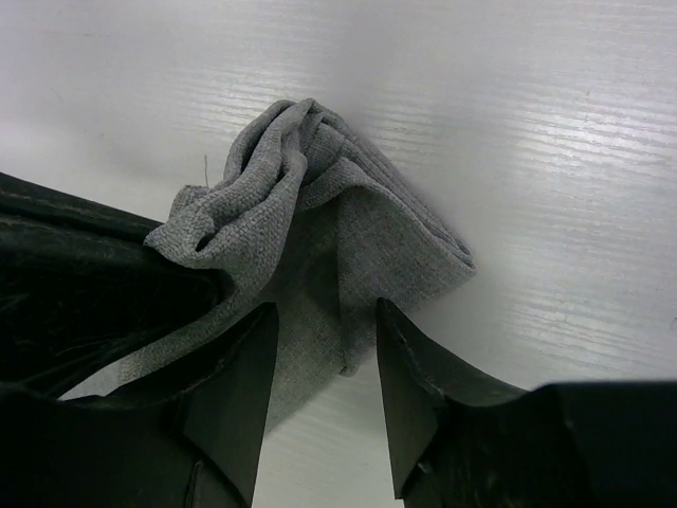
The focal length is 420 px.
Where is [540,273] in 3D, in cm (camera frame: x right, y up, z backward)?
(7.2, -0.6, -15.0)

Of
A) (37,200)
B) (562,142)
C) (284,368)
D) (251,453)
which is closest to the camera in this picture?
(37,200)

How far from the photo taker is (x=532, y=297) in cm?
15.3

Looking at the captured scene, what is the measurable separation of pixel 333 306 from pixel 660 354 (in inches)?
4.58

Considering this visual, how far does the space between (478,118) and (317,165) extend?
0.060 metres

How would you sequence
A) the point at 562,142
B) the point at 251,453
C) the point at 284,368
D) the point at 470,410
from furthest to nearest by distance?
the point at 284,368 → the point at 562,142 → the point at 251,453 → the point at 470,410

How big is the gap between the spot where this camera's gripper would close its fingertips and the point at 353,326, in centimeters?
2.0

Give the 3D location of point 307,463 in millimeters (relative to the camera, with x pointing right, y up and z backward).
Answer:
(-16, -98, -198)

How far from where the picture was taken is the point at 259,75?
166 mm

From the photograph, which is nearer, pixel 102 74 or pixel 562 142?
pixel 562 142

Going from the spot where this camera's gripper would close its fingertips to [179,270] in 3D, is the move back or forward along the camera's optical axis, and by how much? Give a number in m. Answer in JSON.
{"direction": "back", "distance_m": 0.060}

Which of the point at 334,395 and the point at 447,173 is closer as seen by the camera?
the point at 447,173

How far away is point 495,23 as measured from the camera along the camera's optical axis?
13.8 centimetres

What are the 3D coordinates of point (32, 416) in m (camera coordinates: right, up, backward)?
(-0.027, -0.014, -0.036)

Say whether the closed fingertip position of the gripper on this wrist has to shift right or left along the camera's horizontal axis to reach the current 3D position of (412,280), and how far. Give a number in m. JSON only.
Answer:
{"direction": "right", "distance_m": 0.031}

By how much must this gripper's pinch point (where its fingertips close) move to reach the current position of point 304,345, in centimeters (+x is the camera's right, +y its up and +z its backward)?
(-0.9, -1.6, -1.8)

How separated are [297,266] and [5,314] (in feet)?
0.315

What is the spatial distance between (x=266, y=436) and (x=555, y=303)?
144 mm

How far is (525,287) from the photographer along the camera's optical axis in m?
0.153

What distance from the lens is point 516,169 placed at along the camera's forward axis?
0.145 m

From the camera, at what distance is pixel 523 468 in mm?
35

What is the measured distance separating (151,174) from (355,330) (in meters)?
0.117

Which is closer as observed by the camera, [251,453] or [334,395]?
[251,453]

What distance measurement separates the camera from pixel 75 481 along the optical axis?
0.041 meters

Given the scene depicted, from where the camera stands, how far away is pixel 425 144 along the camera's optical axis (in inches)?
6.01

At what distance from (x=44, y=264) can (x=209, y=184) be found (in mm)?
116

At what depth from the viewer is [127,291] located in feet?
0.276
